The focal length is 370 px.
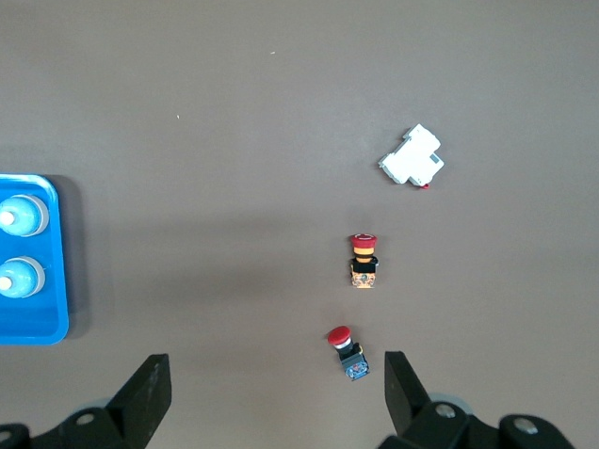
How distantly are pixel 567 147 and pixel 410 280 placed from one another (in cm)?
30.3

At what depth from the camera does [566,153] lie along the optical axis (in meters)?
0.531

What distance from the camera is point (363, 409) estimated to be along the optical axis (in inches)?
23.39

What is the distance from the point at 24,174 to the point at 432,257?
613 mm

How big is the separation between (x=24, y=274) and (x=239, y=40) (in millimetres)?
472

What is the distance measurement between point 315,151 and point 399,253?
202 millimetres

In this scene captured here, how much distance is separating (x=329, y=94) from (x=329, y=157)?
9.1 centimetres

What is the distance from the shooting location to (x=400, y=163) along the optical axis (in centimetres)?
50.9

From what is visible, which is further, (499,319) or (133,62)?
(499,319)

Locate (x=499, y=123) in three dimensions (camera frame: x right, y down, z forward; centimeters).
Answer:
(29.3, -14.8, 52.9)

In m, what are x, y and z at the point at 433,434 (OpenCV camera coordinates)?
(0.035, 0.054, 0.093)

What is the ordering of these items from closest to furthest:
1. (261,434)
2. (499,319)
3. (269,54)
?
(269,54)
(499,319)
(261,434)

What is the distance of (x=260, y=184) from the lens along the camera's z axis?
1.804ft

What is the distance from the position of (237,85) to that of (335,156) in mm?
177

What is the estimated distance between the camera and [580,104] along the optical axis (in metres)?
0.522

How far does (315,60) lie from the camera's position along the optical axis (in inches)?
20.65

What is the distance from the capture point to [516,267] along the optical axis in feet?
1.824

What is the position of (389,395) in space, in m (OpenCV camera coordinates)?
(0.035, 0.068, 0.142)

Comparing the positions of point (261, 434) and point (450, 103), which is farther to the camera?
point (261, 434)

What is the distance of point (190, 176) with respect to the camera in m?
0.551

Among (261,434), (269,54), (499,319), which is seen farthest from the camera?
(261,434)

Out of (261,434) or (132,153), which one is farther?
(261,434)

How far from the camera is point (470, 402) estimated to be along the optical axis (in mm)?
588
